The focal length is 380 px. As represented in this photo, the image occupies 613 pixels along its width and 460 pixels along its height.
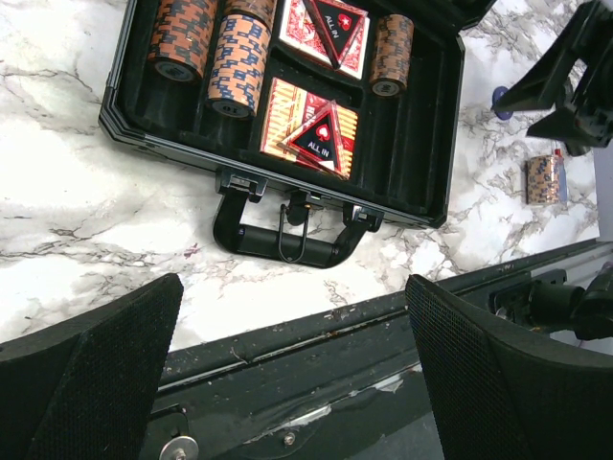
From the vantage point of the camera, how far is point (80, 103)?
26.3 cm

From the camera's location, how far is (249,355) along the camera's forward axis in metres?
0.331

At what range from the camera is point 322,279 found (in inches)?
14.49

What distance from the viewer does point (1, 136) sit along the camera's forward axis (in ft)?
0.788

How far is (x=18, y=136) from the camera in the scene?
24.5cm

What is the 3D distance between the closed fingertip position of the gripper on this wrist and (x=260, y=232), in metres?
0.166

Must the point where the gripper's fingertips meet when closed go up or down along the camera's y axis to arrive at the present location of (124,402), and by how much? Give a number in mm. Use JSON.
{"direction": "down", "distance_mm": 28}

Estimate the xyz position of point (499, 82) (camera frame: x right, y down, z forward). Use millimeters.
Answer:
(270, -216, 529)

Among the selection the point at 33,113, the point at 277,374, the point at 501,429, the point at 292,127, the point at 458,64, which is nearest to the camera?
the point at 501,429

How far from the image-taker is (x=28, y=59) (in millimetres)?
248

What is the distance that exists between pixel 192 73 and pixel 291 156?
9.9 cm

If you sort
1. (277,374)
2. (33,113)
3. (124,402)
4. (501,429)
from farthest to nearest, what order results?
(277,374) > (33,113) > (124,402) > (501,429)

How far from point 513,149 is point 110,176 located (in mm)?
529

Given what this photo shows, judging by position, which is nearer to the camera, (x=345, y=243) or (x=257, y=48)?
(x=257, y=48)

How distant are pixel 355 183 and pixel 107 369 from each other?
0.969 ft

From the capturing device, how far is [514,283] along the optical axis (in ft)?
1.771

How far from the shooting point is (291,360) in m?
0.350

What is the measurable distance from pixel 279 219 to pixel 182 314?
114mm

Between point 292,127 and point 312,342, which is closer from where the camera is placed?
point 292,127

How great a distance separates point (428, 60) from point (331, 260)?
252mm

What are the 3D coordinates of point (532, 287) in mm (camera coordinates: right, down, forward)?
(326, 78, 546)

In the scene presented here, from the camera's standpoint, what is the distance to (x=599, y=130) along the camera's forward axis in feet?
1.224

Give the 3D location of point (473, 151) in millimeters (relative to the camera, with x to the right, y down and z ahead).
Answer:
(218, -110, 496)

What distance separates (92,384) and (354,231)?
0.911ft

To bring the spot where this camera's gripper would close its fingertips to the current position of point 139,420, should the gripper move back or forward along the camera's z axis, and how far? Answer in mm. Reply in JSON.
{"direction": "back", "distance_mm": 35}

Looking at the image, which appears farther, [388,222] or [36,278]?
[388,222]

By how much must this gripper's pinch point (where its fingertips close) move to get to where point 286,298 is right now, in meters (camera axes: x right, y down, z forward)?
(-0.014, 0.040, 0.198)
